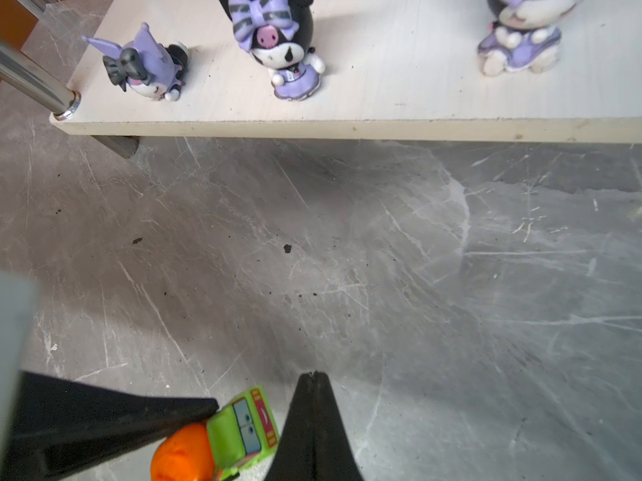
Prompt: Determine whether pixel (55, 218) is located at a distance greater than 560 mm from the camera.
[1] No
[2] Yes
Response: 1

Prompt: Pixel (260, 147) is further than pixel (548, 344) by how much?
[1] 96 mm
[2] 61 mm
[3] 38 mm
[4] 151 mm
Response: 1

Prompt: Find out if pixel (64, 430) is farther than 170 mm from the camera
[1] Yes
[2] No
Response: 2

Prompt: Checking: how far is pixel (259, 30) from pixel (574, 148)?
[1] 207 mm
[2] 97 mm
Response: 1

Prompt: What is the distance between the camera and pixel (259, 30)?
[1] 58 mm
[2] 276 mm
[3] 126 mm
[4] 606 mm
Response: 3

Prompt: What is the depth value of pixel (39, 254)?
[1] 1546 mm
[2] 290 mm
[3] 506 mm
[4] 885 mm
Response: 2

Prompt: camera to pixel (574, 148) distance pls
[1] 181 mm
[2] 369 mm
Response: 1

